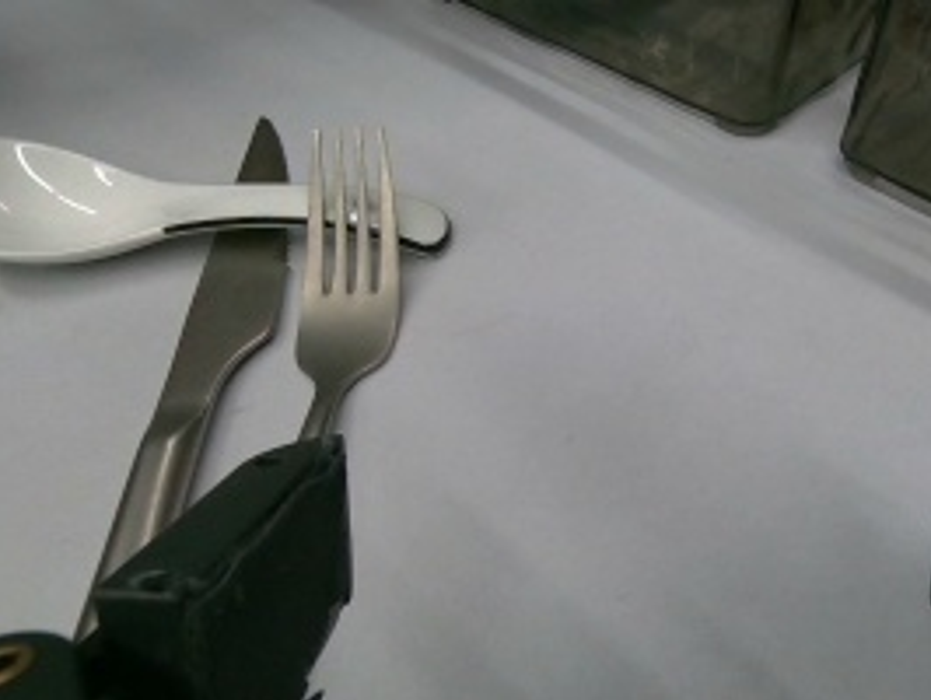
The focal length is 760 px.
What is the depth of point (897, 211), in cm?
19.3
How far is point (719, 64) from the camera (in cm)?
20.7
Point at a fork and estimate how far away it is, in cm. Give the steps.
Pixel: (348, 299)
Endpoints: (305, 282), (396, 289)
Size in the image = √((396 − 305)² + (289 − 282)²) = 91 px
Physical size ≈ 2.2 cm
Distance from the camera = focal length × physical size ÷ size in the image = 760 × 2.2 ÷ 91 = 18.4 cm
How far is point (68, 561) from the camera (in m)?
0.14
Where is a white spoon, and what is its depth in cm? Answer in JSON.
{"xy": [8, 201], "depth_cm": 19.2}
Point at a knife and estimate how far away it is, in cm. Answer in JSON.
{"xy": [243, 274], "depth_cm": 18.7}
